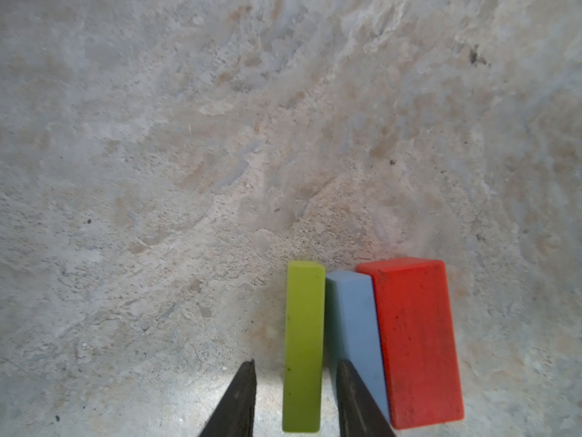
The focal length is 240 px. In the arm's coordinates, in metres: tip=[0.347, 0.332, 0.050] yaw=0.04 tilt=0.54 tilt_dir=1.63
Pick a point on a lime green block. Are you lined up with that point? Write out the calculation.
Lime green block: at (303, 347)
Where the gripper would land: (293, 375)
Offset right in the image ≈ 0.003 m
Offset up in the image ≈ 0.010 m
Image right, in the arm's axes = (cos(yaw), sin(yaw)) = (cos(0.04), sin(0.04)) = (0.999, 0.040)
Image up, in the arm's axes = (-sin(yaw), cos(yaw)) = (-0.040, 0.999)
Move = offset right × image right + offset up × image up = 0.003 × (0.999, 0.040) + 0.010 × (-0.040, 0.999) = (0.003, 0.010) m
New position = tip + move = (0.347, 0.332) + (0.003, 0.010) = (0.350, 0.342) m
Distance to move = √(0.003² + 0.010²) = 0.010 m
Lined up (within 0.02 m)? 0.010 < 0.02, so yes
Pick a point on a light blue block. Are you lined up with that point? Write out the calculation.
Light blue block: at (353, 314)
Where the gripper would land: (293, 375)
Offset right in the image ≈ 0.024 m
Offset up in the image ≈ 0.021 m
Image right, in the arm's axes = (cos(yaw), sin(yaw)) = (cos(0.04), sin(0.04)) = (0.999, 0.040)
Image up, in the arm's axes = (-sin(yaw), cos(yaw)) = (-0.040, 0.999)
Move = offset right × image right + offset up × image up = 0.024 × (0.999, 0.040) + 0.021 × (-0.040, 0.999) = (0.023, 0.022) m
New position = tip + move = (0.347, 0.332) + (0.023, 0.022) = (0.370, 0.354) m
Distance to move = √(0.023² + 0.022²) = 0.032 m
Lined up (within 0.02 m)? 0.032 ≥ 0.02, so no
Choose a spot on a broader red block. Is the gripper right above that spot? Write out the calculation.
Broader red block: at (413, 341)
Where the gripper would land: (293, 375)
Offset right in the image ≈ 0.047 m
Offset up in the image ≈ 0.011 m
Image right, in the arm's axes = (cos(yaw), sin(yaw)) = (cos(0.04), sin(0.04)) = (0.999, 0.040)
Image up, in the arm's axes = (-sin(yaw), cos(yaw)) = (-0.040, 0.999)
Move = offset right × image right + offset up × image up = 0.047 × (0.999, 0.040) + 0.011 × (-0.040, 0.999) = (0.047, 0.013) m
New position = tip + move = (0.347, 0.332) + (0.047, 0.013) = (0.394, 0.345) m
Distance to move = √(0.047² + 0.013²) = 0.049 m
Lined up (within 0.02 m)? 0.049 ≥ 0.02, so no
